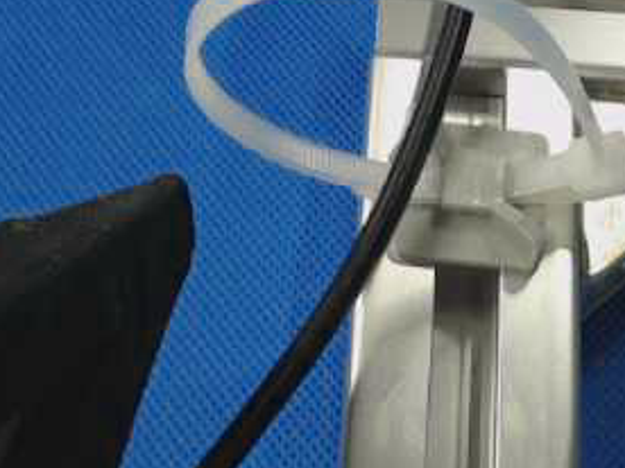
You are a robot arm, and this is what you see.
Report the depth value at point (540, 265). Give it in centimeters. Around 18.9 centimeters.
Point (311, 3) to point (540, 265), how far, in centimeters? Close to 7.4 centimeters.
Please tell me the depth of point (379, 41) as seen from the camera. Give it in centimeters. Close to 20.4 centimeters.
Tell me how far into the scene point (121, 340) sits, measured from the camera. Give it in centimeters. Estimated at 13.8 centimeters.
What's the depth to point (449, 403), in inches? Depth: 7.6 inches.
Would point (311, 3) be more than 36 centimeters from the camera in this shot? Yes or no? No.
